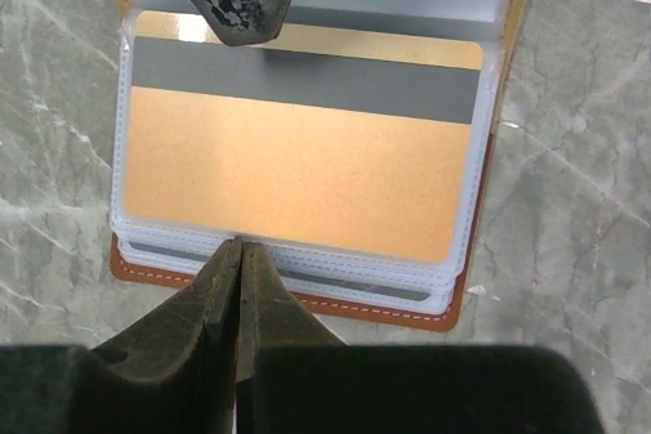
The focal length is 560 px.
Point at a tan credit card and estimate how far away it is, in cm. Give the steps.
Pixel: (299, 132)
Opposite edges: (128, 119), (465, 153)
Span in the image = sqrt((465 - 128)**2 + (153 - 119)**2) = 339 px
True span ~ 8.4 cm
Depth = focal length * true span / span in the image = 560 * 8.4 / 339 = 13.9 cm
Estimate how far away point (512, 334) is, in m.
0.16
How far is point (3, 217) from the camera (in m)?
0.18
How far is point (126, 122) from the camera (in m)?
0.14
